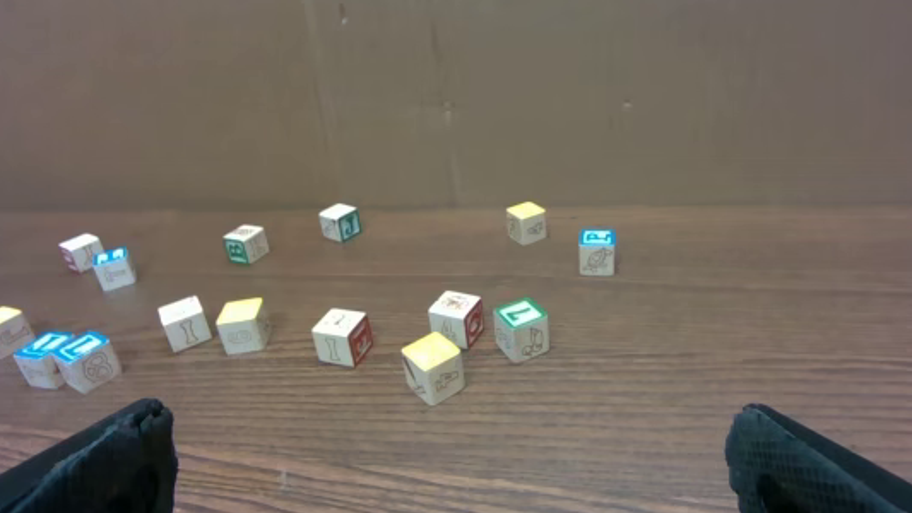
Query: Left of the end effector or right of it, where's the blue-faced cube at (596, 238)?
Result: right
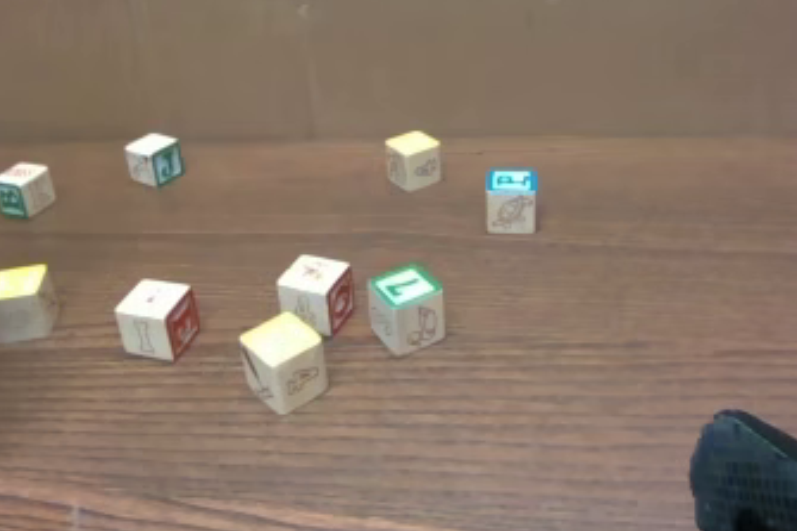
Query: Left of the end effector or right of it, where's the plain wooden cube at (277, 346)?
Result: left
